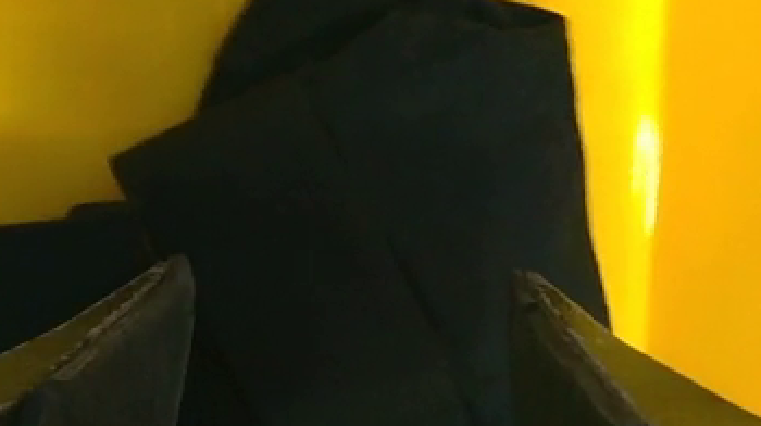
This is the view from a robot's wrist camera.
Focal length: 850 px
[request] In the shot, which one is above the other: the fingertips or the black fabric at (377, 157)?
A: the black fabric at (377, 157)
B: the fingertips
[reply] A
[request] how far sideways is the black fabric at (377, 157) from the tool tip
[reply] right: 0.5cm
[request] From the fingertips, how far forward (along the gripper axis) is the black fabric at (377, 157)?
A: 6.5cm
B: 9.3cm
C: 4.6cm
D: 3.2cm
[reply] D
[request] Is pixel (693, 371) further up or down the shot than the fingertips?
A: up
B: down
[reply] B
